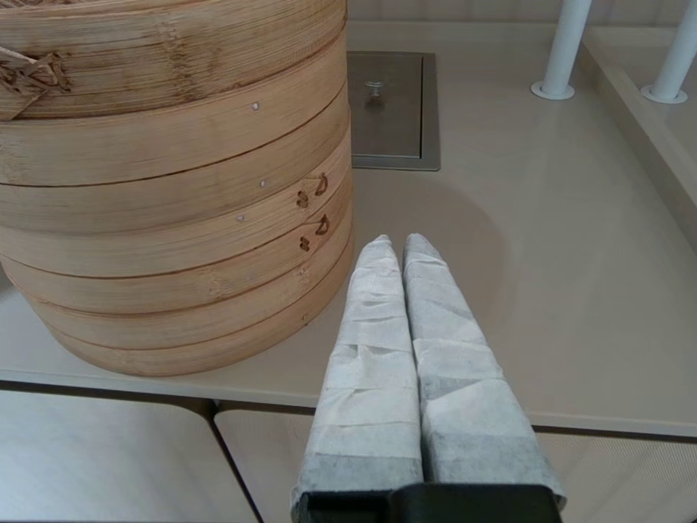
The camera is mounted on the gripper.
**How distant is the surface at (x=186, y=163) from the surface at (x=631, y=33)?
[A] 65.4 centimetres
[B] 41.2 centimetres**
A

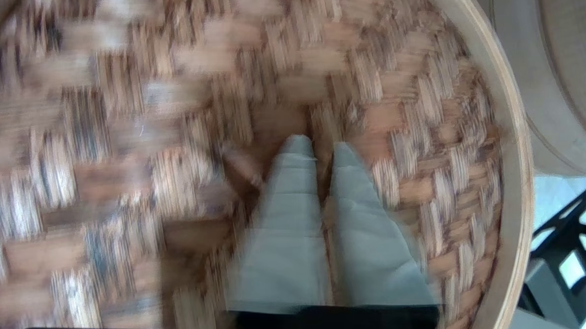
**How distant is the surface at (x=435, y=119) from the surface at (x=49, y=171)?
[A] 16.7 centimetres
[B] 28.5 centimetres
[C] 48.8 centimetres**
A

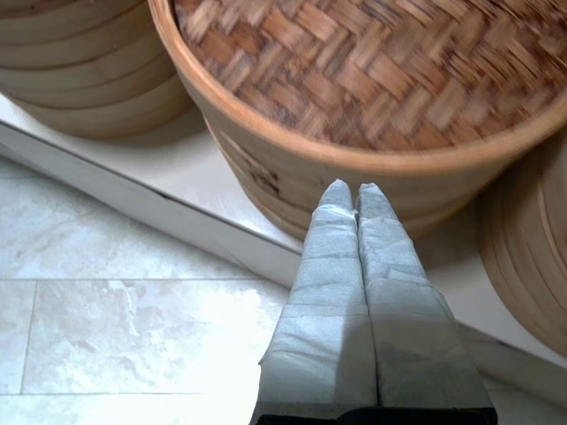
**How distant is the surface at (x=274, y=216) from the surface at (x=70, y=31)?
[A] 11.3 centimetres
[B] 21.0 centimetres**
B

